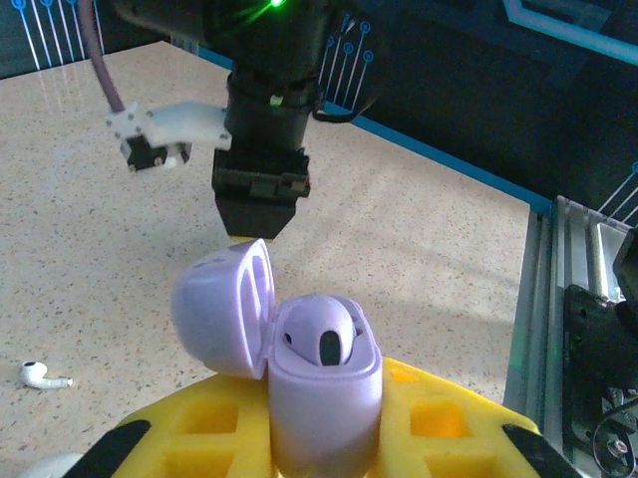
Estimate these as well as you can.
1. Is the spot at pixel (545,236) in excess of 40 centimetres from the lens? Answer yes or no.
yes
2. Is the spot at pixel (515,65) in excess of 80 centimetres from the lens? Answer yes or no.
no
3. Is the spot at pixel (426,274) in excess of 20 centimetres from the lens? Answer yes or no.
yes
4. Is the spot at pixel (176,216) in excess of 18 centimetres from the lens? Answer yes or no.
yes
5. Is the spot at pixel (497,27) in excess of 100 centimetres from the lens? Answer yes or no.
no
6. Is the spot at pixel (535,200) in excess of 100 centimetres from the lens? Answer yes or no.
no
